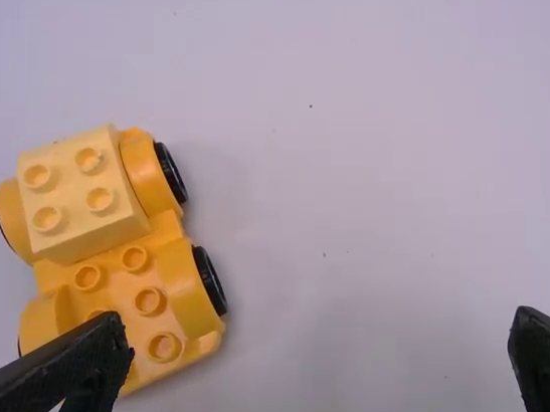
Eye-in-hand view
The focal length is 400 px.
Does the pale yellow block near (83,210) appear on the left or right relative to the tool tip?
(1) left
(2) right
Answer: (1)
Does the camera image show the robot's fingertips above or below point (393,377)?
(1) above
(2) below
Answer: (1)
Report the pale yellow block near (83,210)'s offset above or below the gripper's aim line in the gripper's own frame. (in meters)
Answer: up by 0.011 metres
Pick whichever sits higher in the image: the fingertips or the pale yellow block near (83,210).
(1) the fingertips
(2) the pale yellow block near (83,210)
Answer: (2)
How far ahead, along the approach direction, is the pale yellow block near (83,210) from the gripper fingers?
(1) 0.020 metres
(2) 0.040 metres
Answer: (2)
